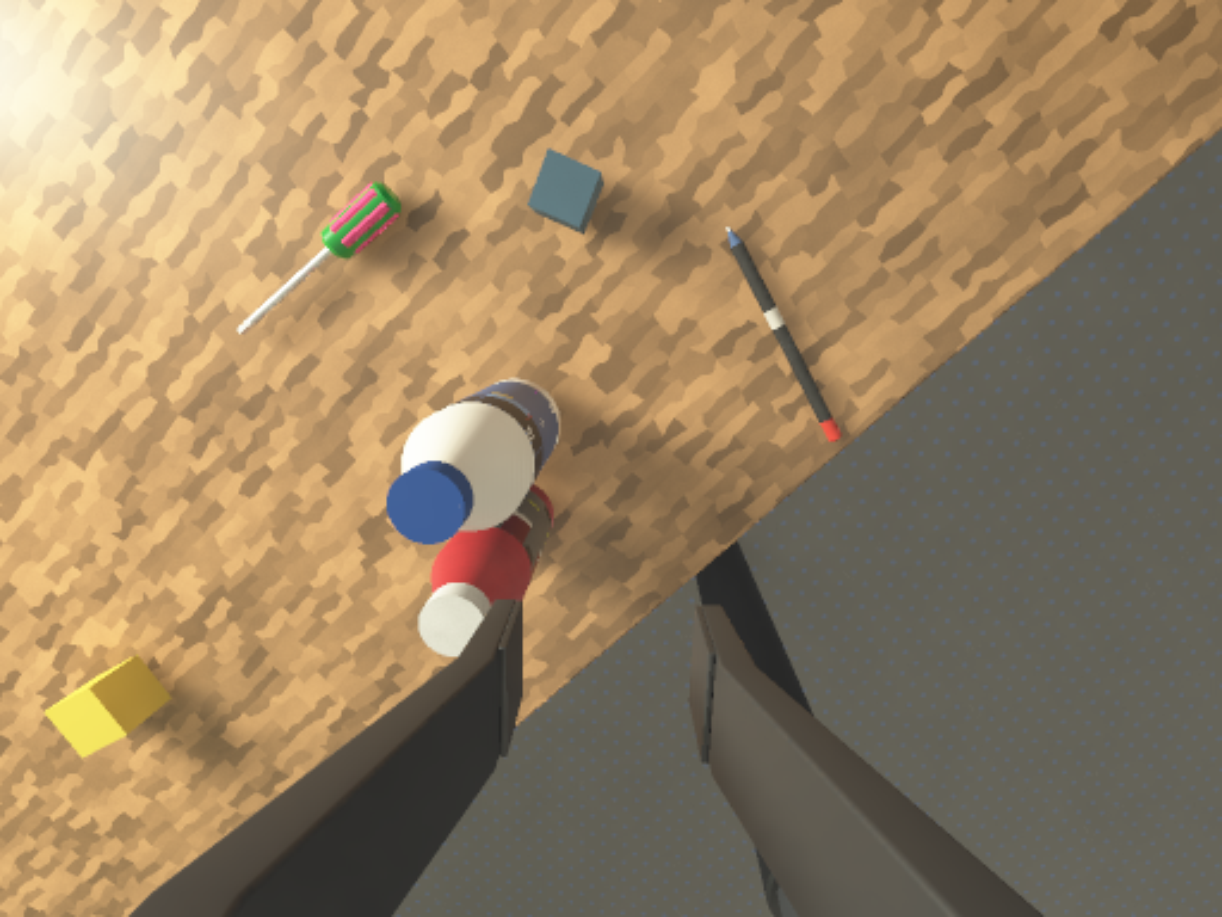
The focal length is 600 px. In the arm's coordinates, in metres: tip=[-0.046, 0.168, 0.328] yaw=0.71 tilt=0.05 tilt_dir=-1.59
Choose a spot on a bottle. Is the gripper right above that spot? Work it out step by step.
Bottle: pixel (473, 459)
Going straight down, the gripper lands at: (628, 419)
Gap right in the image ~ -0.061 m
Gap up in the image ~ 0.007 m, ignoring height (the point only appears below the landing spot because of the viewpoint)
Image right, in the arm's axes = (cos(yaw), sin(yaw)) = (cos(0.71), sin(0.71)) = (0.758, 0.652)
Image up, in the arm's axes = (-sin(yaw), cos(yaw)) = (-0.652, 0.758)
Move = gap right * image right + gap up * image up = -0.061 * (0.758, 0.652) + 0.007 * (-0.652, 0.758) = (-0.051, -0.034) m
Goal = tip + move = (-0.046, 0.168) + (-0.051, -0.034) = (-0.097, 0.134) m
Distance to move = sqrt((-0.051)**2 + (-0.034)**2) = 0.061 m
Lined up (within 0.02 m)? 0.061 >= 0.02, so no
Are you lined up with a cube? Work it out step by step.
Cube: pixel (566, 192)
Going straight down, the gripper lands at: (628, 419)
Gap right in the image ~ -0.038 m
Gap up in the image ~ 0.132 m
Image right, in the arm's axes = (cos(yaw), sin(yaw)) = (cos(0.71), sin(0.71)) = (0.758, 0.652)
Image up, in the arm's axes = (-sin(yaw), cos(yaw)) = (-0.652, 0.758)
Move = gap right * image right + gap up * image up = -0.038 * (0.758, 0.652) + 0.132 * (-0.652, 0.758) = (-0.115, 0.075) m
Goal = tip + move = (-0.046, 0.168) + (-0.115, 0.075) = (-0.161, 0.243) m
Distance to move = sqrt((-0.115)**2 + 0.075**2) = 0.137 m
Lined up (within 0.02 m)? 0.137 >= 0.02, so no
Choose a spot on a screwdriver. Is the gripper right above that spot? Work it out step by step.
Screwdriver: pixel (342, 237)
Going straight down, the gripper lands at: (628, 419)
Gap right in the image ~ -0.173 m
Gap up in the image ~ 0.106 m
Image right, in the arm's axes = (cos(yaw), sin(yaw)) = (cos(0.71), sin(0.71)) = (0.758, 0.652)
Image up, in the arm's axes = (-sin(yaw), cos(yaw)) = (-0.652, 0.758)
Move = gap right * image right + gap up * image up = -0.173 * (0.758, 0.652) + 0.106 * (-0.652, 0.758) = (-0.200, -0.032) m
Goal = tip + move = (-0.046, 0.168) + (-0.200, -0.032) = (-0.246, 0.136) m
Distance to move = sqrt((-0.200)**2 + (-0.032)**2) = 0.203 m
Lined up (within 0.02 m)? 0.203 >= 0.02, so no
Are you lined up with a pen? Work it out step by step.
Pen: pixel (784, 335)
Going straight down, the gripper lands at: (628, 419)
Gap right in the image ~ 0.094 m
Gap up in the image ~ 0.057 m
Image right, in the arm's axes = (cos(yaw), sin(yaw)) = (cos(0.71), sin(0.71)) = (0.758, 0.652)
Image up, in the arm's axes = (-sin(yaw), cos(yaw)) = (-0.652, 0.758)
Move = gap right * image right + gap up * image up = 0.094 * (0.758, 0.652) + 0.057 * (-0.652, 0.758) = (0.034, 0.104) m
Goal = tip + move = (-0.046, 0.168) + (0.034, 0.104) = (-0.012, 0.272) m
Distance to move = sqrt(0.034**2 + 0.104**2) = 0.109 m
Lined up (within 0.02 m)? 0.109 >= 0.02, so no
